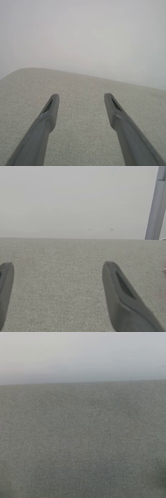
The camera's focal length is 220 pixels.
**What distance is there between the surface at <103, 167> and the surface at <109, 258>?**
~301 mm

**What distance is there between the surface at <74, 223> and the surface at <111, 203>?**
~120 mm

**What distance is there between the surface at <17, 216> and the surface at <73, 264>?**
~338 mm

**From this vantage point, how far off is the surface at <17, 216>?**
~629 mm

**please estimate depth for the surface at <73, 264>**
~369 mm

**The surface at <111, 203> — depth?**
~637 mm

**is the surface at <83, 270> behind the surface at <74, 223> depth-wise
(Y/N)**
N

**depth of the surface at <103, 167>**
~588 mm

